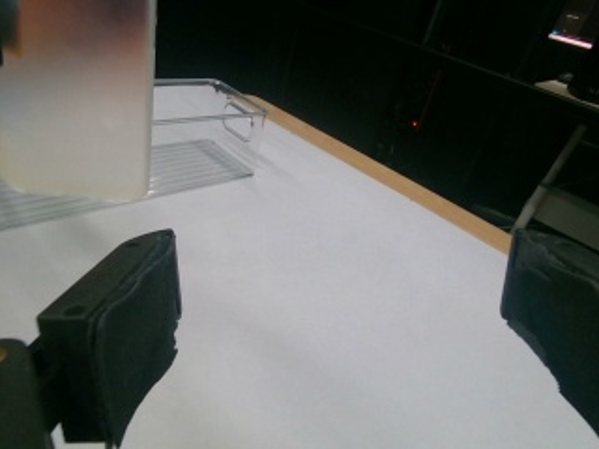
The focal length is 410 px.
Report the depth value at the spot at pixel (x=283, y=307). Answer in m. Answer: 0.294
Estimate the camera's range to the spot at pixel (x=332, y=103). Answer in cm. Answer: 172.7
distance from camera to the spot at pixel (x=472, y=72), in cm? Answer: 105.7
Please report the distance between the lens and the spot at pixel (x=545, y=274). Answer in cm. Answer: 7.9
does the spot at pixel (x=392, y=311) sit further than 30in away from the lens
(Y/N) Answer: N
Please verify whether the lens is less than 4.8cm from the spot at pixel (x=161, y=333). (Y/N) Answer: N
